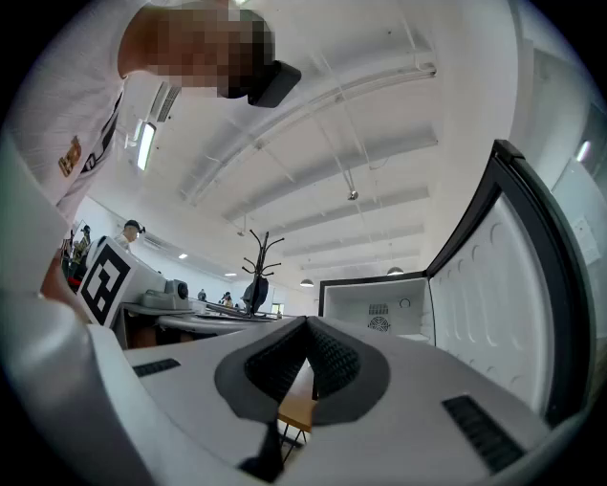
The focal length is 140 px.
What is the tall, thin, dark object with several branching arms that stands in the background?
It is a coat rack.
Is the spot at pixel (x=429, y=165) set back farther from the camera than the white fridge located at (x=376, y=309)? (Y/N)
Y
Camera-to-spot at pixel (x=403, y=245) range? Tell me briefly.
Approximately 4.21 metres.
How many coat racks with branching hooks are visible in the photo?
There is one coat rack with branching hooks.
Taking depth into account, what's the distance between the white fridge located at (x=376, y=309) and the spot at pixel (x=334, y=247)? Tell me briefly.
It's about 4.10 metres.
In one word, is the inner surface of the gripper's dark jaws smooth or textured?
Textured
